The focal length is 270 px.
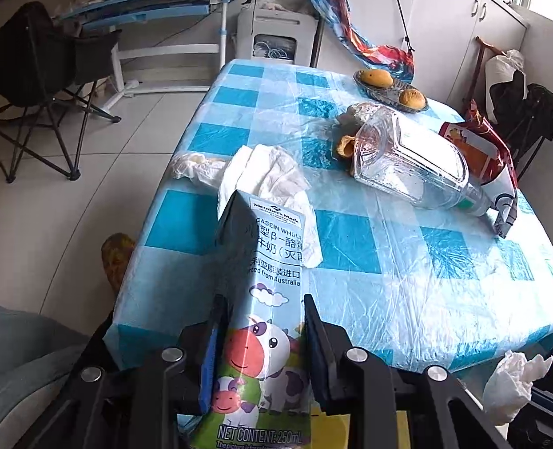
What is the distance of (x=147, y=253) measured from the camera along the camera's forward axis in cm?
16.6

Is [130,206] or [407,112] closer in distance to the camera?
[407,112]

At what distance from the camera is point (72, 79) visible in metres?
0.628

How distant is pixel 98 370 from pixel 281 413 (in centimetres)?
6.3

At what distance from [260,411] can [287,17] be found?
133.2 centimetres

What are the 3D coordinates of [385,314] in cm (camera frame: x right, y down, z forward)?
(7.1, 5.8, 16.1)

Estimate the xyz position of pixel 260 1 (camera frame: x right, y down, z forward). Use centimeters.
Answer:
(-5.3, -102.1, 94.1)

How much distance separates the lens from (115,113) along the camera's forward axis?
110.4cm

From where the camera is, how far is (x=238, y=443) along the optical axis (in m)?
0.065

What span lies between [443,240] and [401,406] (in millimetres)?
193

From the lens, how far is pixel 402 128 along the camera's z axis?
0.625ft

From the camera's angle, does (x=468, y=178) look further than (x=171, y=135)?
No

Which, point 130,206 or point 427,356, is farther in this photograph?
point 130,206

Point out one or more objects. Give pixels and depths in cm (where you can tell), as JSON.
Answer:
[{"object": "red snack bag", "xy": [484, 159], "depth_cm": 21.2}, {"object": "clear plastic bottle", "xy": [413, 163]}, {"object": "milk carton", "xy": [262, 323], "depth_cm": 9.9}, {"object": "table", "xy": [418, 310], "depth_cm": 16.6}]

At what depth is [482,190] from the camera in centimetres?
21.8

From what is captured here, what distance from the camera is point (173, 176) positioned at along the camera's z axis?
20.5 cm

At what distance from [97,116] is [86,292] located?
994mm

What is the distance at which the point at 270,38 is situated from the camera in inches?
41.83
